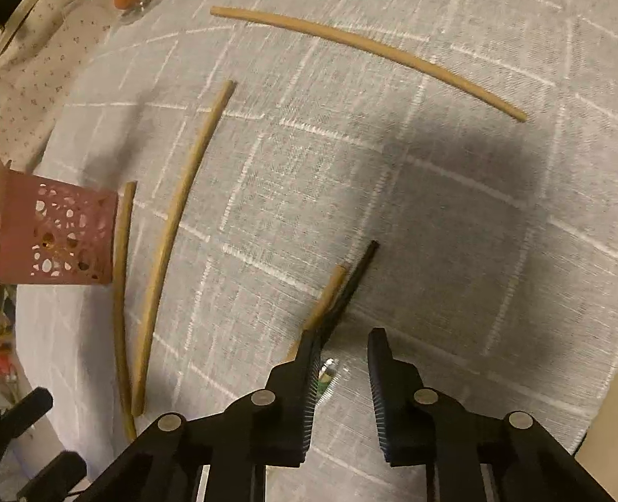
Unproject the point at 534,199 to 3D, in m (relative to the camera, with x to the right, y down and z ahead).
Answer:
(0.096, -0.023, 0.107)

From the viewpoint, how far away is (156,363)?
17.7cm

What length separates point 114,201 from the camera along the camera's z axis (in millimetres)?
205

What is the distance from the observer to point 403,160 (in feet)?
0.43

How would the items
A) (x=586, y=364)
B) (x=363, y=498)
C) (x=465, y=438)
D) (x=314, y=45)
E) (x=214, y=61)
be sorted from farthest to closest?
1. (x=214, y=61)
2. (x=314, y=45)
3. (x=363, y=498)
4. (x=586, y=364)
5. (x=465, y=438)

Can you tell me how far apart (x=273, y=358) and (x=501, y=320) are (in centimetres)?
10.6

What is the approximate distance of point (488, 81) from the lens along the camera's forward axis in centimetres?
11.6

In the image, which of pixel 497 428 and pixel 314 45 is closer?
pixel 497 428

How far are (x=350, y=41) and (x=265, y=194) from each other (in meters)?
0.10

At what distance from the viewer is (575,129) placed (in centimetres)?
9.8

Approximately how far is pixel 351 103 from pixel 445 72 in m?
0.05

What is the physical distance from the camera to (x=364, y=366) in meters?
0.13

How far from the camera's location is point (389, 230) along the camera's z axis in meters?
0.13

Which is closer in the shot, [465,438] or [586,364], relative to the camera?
[465,438]

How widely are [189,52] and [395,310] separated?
0.772 ft

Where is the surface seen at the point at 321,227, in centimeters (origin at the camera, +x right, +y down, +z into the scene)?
(0.5, -1.1, 14.2)

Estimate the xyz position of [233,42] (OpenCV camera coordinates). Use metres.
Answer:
(-0.057, -0.145, 0.179)

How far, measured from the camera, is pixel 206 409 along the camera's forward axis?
0.16m

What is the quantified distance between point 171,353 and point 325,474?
11.4cm

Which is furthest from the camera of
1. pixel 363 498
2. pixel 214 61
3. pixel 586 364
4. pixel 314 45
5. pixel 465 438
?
pixel 214 61

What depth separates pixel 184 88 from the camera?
0.19 meters

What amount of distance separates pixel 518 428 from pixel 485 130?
0.12 meters

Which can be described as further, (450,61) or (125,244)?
(125,244)
